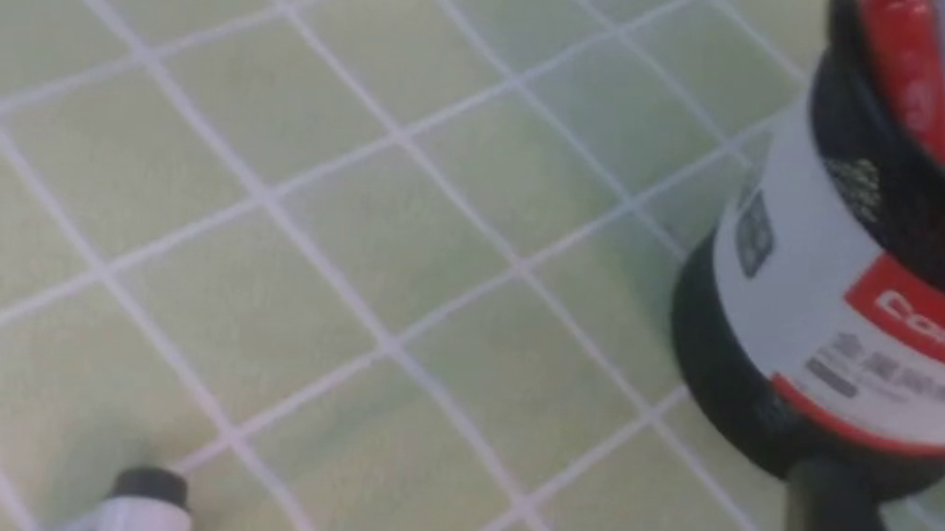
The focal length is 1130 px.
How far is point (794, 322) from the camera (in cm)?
23.9
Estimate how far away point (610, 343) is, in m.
0.273
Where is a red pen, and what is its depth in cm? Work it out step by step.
Position in the image: (897, 15)
Opposite edges: (862, 19), (934, 8)
Size in the image = sqrt((934 - 862)^2 + (19 - 8)^2) = 73 px
Actual size: about 1.2 cm
Distance = focal length * actual size / size in the image = 1130 * 1.2 / 73 = 18.6 cm
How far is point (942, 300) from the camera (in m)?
0.211
